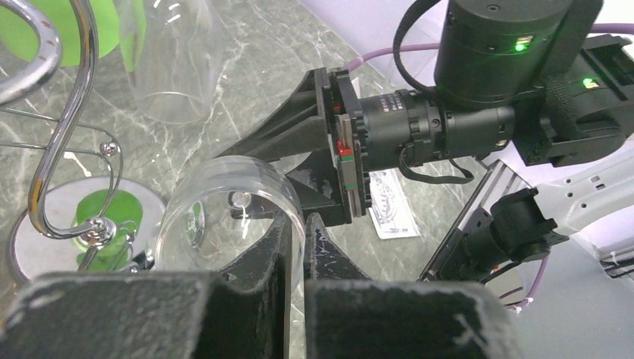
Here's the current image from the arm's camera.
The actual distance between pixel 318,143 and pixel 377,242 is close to 31 centimeters.
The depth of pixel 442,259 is 50 centimeters.
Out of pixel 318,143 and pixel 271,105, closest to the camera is pixel 318,143.
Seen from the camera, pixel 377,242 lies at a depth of 48 centimeters.
